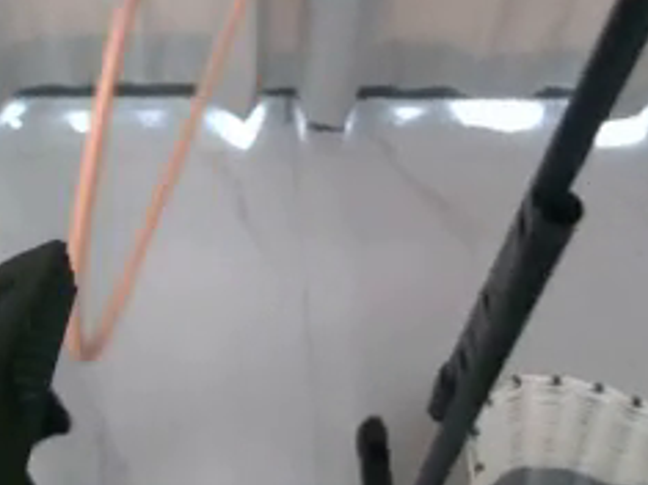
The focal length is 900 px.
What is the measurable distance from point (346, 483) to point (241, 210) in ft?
1.510

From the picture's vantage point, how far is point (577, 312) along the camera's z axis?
1.343 metres

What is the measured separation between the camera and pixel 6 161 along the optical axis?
142.3 cm

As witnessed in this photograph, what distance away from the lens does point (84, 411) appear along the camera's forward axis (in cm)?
119.6

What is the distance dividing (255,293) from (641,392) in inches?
22.95

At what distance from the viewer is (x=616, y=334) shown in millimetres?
1330

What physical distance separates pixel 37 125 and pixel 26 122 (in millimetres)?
18

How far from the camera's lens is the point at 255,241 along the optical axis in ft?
4.464

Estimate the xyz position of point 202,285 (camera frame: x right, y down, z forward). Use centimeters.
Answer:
(-17.7, 6.4, 131.3)

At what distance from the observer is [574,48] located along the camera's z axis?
148.6 centimetres

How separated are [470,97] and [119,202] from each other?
619 millimetres

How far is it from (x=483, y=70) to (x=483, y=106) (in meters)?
0.067

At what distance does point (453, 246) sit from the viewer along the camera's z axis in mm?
1377

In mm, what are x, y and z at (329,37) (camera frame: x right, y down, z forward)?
(9, -307, 1352)

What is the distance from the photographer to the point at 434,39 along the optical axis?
1444 mm

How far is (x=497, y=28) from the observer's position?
1432 millimetres

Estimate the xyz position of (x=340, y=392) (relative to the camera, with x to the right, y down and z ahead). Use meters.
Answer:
(0.024, 0.209, 1.232)

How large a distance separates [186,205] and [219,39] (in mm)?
260
